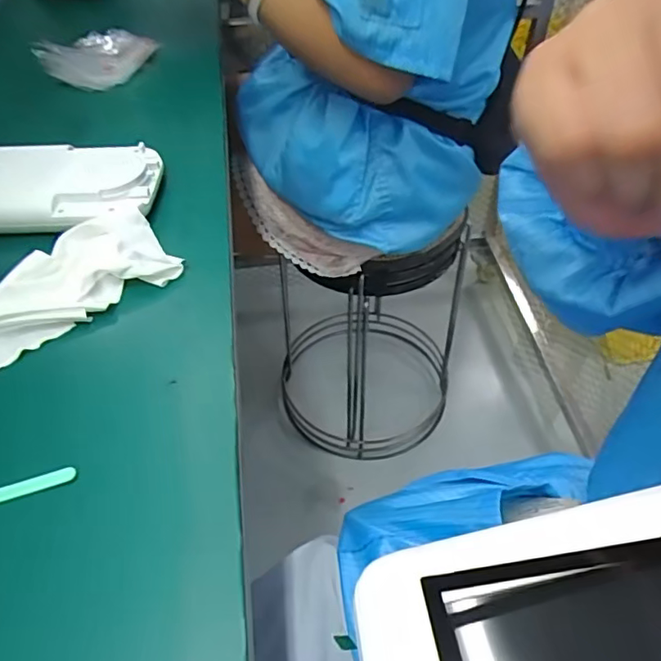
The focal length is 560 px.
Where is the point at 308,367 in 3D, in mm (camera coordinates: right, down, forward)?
(-51, 88, 1319)

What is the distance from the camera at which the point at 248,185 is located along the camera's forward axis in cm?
72.8

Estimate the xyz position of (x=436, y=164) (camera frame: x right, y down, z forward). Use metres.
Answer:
(0.129, -0.201, 0.676)

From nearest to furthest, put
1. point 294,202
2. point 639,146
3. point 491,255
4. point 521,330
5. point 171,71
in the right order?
point 639,146 → point 171,71 → point 294,202 → point 521,330 → point 491,255

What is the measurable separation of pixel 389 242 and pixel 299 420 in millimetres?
581

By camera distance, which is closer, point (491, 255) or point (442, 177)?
point (442, 177)

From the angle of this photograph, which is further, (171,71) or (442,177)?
(442,177)

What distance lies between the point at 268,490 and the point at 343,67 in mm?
802

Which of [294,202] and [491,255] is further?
[491,255]

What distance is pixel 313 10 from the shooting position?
0.479 meters

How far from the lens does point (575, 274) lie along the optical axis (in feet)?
0.754

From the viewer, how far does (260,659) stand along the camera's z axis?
1.014 ft

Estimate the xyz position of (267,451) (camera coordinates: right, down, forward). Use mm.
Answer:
(-127, 247, 1128)

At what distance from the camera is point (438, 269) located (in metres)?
0.867

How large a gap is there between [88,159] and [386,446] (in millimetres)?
869

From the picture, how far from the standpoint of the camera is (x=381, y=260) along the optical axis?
2.588ft

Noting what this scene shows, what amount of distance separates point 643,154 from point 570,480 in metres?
0.308

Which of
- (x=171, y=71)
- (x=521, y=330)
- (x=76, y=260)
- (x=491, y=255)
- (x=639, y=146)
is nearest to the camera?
(x=639, y=146)

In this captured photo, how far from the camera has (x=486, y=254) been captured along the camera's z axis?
4.748 ft

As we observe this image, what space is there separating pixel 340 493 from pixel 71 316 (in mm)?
849

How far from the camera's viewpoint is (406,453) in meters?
1.160

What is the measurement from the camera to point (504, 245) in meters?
1.387

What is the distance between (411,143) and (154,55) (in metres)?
0.303
